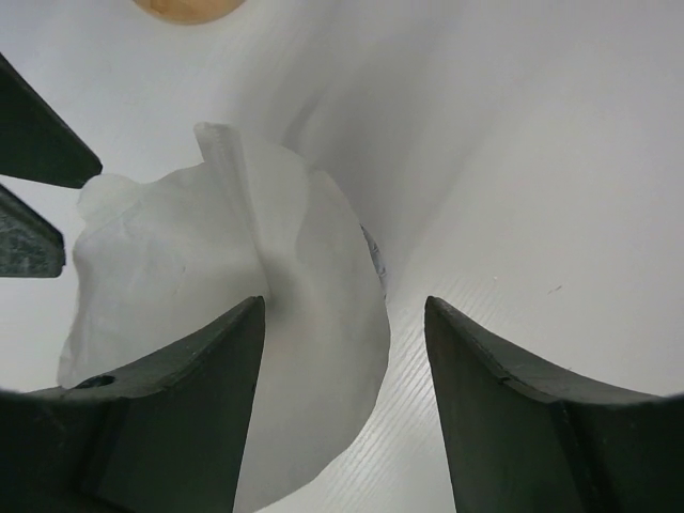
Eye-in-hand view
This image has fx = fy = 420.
**Question:** I'd like the distance from the camera to the spot at pixel (285,61). Tell me briefly.
**Answer:** The depth is 297 mm.

**Question:** distance camera the spot at pixel (395,191)
Tell me briefly.
**Answer:** It's 295 mm away.

**Question:** The spot at pixel (550,103) is how far from the camera? Tell me briefly.
**Answer:** About 285 mm from the camera.

**Question:** Which is farther away in this picture, the spot at pixel (170,420) or the spot at pixel (120,156)? Tell me briefly.
**Answer:** The spot at pixel (120,156) is further.

**Question:** What's the z-distance of the spot at pixel (494,73) from the camera? Tell me briefly.
**Answer:** Estimated at 287 mm.

**Question:** Under 170 mm from the camera, the spot at pixel (433,428)? Return a boolean.
**Answer:** False

